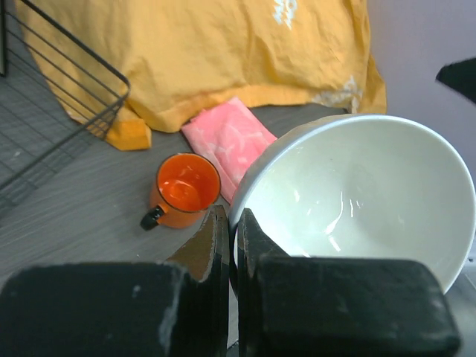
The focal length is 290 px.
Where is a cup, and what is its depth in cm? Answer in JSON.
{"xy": [186, 187], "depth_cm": 46.0}
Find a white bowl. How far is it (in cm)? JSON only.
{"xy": [361, 186], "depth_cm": 17.7}
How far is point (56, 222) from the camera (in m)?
0.378
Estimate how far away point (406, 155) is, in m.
0.146
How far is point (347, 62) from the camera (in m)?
0.643
